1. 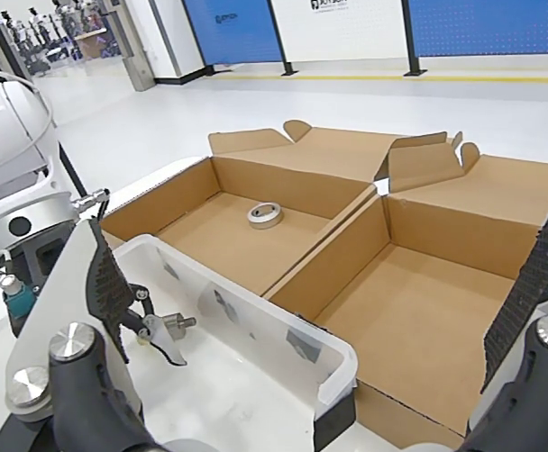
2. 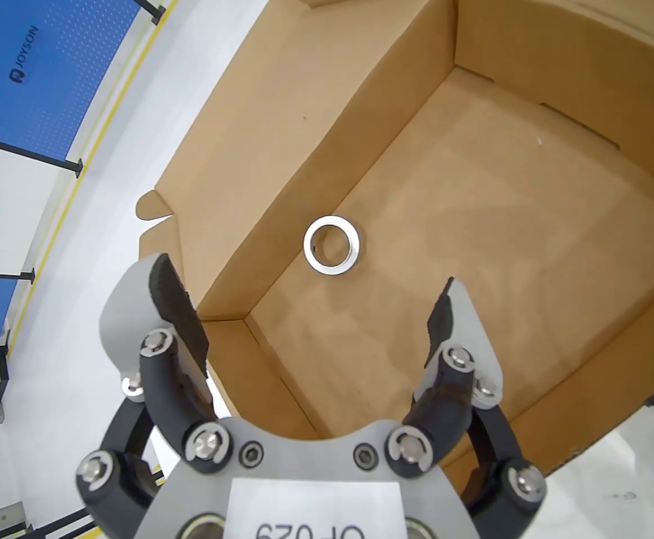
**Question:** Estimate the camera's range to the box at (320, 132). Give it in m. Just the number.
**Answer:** 0.19

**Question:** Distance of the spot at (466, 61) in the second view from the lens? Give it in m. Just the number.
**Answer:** 0.20

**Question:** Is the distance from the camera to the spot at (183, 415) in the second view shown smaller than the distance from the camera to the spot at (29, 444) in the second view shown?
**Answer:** Yes.

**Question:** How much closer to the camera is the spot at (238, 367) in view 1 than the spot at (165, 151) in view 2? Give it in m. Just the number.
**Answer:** 1.06

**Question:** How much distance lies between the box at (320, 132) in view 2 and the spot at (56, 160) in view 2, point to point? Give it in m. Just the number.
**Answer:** 2.86

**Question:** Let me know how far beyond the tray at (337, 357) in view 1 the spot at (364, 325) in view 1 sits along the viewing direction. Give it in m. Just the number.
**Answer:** 0.13

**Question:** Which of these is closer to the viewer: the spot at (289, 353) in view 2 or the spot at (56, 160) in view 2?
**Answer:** spot at (289, 353) in view 2

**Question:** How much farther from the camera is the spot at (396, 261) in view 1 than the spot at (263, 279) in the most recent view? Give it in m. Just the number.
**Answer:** 0.23

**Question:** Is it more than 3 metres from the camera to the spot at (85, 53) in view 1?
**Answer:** Yes.

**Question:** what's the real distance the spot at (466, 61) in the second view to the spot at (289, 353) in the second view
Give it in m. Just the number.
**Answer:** 0.27

